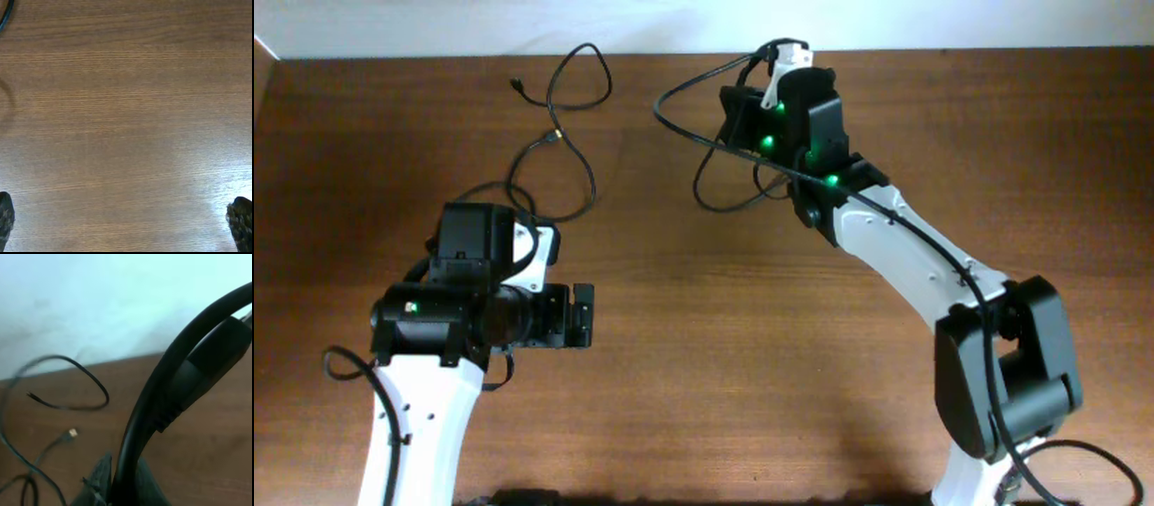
Is the surface at 178,459 less than 20 centimetres from the camera?
no
Is the pale wall at 78,296 less than 17 centimetres from the camera?
no
Is the surface at 139,351 less than 20 centimetres from the camera?
no
